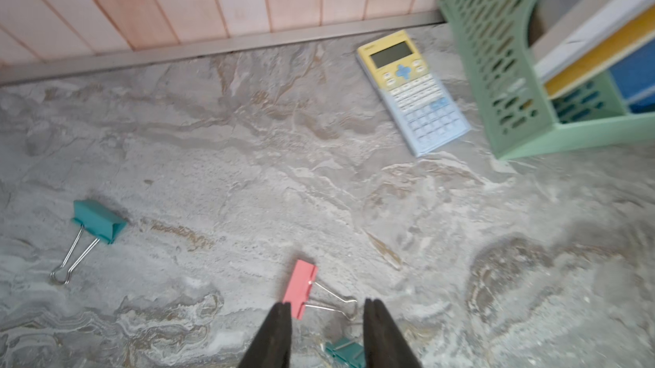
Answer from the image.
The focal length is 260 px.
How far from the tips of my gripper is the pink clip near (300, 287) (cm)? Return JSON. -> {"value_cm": 19.2}
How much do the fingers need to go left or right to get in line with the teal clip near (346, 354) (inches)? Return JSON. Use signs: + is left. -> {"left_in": -0.7}
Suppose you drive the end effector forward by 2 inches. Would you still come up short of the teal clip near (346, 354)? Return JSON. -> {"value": true}
